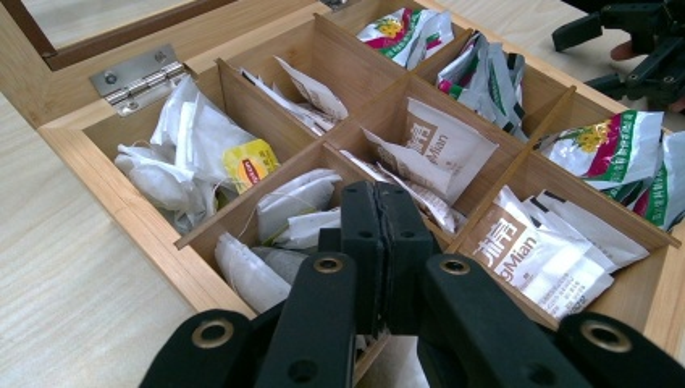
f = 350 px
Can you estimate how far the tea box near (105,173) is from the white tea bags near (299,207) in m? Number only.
0.073
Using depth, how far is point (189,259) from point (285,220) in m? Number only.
0.041
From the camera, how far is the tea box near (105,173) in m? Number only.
0.130
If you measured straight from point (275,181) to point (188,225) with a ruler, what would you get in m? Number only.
0.042
